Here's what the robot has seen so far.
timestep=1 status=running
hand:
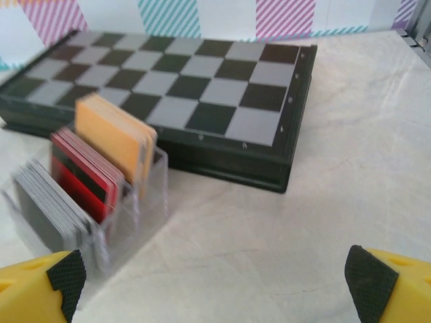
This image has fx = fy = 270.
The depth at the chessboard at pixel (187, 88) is 0.283 m.
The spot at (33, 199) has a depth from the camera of 0.189 m.
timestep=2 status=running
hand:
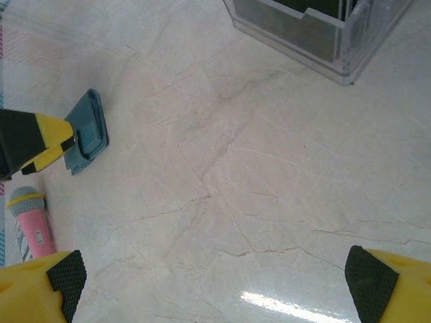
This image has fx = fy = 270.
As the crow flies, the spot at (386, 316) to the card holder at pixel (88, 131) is 0.335 m.
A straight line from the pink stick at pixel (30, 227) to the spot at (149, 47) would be 0.347 m long.
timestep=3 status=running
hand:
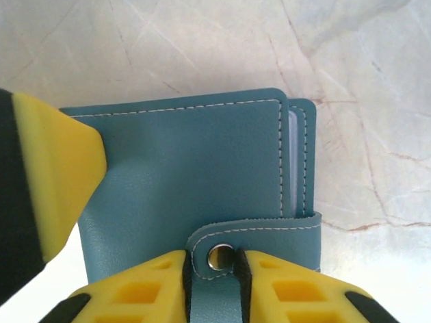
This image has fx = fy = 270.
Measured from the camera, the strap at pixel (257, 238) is 0.089 m away.
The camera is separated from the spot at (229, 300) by 0.094 m.
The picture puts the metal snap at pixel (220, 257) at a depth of 0.089 m.
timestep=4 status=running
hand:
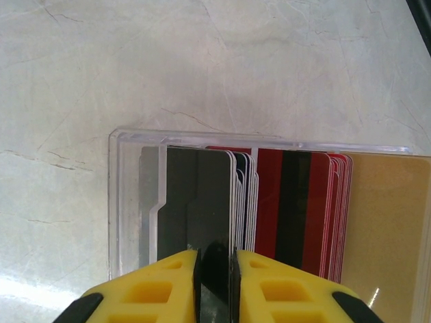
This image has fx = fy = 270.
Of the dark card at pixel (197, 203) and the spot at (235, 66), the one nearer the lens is the dark card at pixel (197, 203).
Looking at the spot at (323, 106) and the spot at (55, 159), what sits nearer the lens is the spot at (55, 159).
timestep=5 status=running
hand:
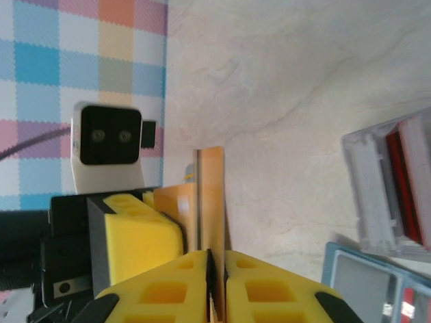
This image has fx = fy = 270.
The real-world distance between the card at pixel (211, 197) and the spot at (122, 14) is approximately 0.777 m.
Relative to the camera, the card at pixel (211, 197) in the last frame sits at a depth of 0.086 m.
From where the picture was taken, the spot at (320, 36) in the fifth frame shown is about 0.314 m away.
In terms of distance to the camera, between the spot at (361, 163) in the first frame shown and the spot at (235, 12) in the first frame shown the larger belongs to the spot at (235, 12) in the first frame shown.
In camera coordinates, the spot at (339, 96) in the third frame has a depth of 0.097 m.
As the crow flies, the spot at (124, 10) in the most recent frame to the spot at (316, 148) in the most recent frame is 0.654 m.
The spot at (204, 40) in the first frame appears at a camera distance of 0.343 m.
